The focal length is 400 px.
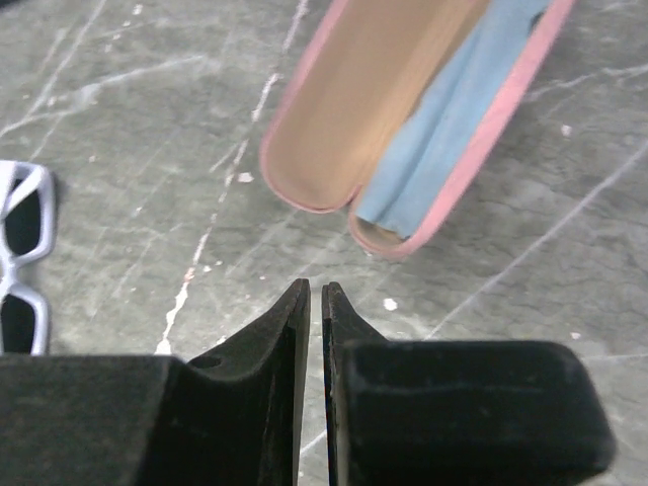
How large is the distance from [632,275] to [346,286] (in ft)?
0.488

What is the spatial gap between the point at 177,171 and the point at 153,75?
63 mm

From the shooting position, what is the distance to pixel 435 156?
20.0 cm

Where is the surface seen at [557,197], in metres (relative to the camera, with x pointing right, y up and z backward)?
(0.119, 0.022, -0.209)

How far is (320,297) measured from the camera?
23.1 cm

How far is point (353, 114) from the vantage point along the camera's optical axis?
212mm

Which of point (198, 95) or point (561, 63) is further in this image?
point (198, 95)

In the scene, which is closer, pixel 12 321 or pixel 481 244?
pixel 481 244

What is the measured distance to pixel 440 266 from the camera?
219 mm

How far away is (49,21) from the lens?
0.259m

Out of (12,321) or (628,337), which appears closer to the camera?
(628,337)

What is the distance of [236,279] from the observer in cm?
23.9

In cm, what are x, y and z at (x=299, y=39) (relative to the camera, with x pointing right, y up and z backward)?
(-1.9, 11.7, -23.1)

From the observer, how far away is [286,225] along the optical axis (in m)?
0.233

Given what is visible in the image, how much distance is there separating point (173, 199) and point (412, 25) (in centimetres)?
16.8

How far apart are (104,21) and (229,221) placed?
0.154 m

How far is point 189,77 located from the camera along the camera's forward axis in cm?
24.3

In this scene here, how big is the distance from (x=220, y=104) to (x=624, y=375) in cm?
26.9

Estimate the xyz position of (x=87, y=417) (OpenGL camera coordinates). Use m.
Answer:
(-0.020, -0.015, -0.033)

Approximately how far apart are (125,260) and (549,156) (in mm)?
257

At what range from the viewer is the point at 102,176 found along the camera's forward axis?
0.254m
